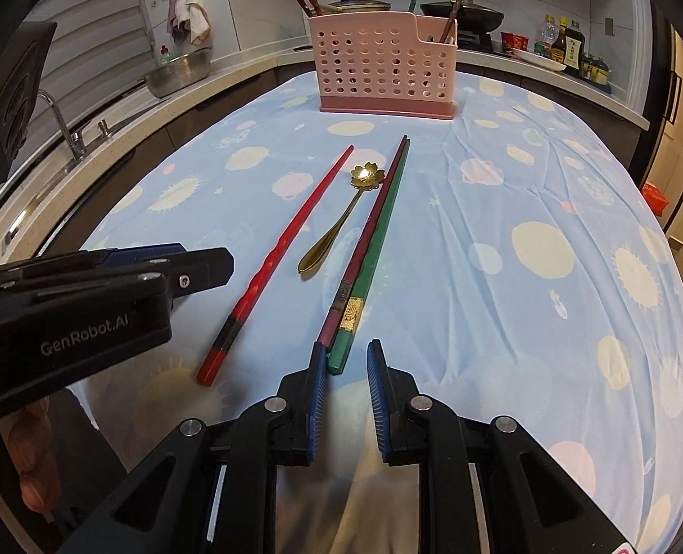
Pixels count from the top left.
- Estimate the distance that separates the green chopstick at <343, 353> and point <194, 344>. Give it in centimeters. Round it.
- around 8cm
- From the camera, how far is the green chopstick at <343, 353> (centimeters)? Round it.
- around 12cm
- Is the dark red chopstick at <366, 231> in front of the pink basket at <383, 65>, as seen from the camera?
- yes
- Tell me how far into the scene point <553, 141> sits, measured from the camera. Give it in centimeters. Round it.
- around 26cm
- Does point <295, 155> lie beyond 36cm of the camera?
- no
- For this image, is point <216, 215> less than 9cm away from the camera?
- no
